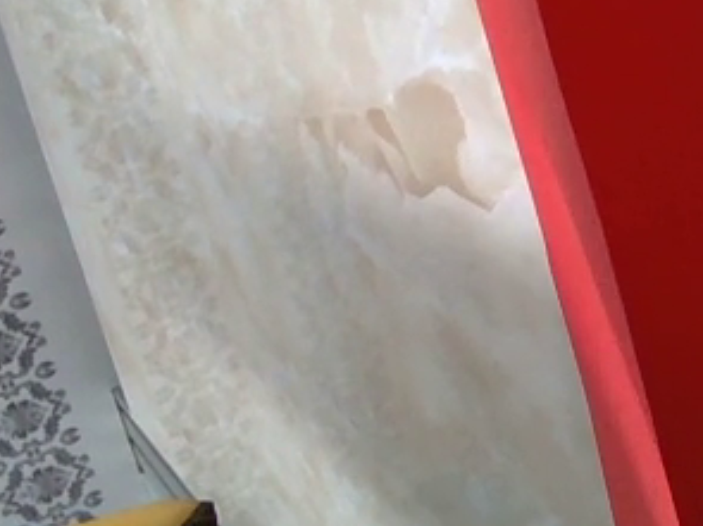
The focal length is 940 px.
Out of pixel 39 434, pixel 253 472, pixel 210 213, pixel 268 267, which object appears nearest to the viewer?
pixel 268 267

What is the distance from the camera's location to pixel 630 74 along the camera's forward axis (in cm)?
13.5

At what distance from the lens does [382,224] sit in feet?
0.760

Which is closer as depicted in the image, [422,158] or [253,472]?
[422,158]

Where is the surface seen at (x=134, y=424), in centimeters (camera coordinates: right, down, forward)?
(-16.0, 12.0, 73.5)

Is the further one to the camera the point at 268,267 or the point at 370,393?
the point at 268,267

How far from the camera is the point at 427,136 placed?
196mm

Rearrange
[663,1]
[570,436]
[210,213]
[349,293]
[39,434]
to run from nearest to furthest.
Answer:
1. [663,1]
2. [570,436]
3. [349,293]
4. [210,213]
5. [39,434]

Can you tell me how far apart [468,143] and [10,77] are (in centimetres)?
58.2

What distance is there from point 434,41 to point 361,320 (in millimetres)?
104

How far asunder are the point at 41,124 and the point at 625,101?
1.796ft

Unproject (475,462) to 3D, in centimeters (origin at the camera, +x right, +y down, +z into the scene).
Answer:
(3.1, 4.9, 23.4)

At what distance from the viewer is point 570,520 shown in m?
0.202

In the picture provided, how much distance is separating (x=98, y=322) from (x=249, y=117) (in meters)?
0.511

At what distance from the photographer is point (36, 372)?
0.747m

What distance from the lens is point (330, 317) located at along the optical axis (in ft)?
0.942

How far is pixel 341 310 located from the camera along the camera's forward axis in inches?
10.85

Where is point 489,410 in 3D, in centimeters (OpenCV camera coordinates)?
(3.2, 3.4, 21.7)

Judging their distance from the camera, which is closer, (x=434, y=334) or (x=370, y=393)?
(x=434, y=334)

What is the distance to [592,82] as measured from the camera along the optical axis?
0.143 metres

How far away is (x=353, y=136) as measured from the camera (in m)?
0.227

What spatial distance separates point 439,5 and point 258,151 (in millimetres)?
125

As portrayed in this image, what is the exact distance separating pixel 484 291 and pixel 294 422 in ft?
0.588
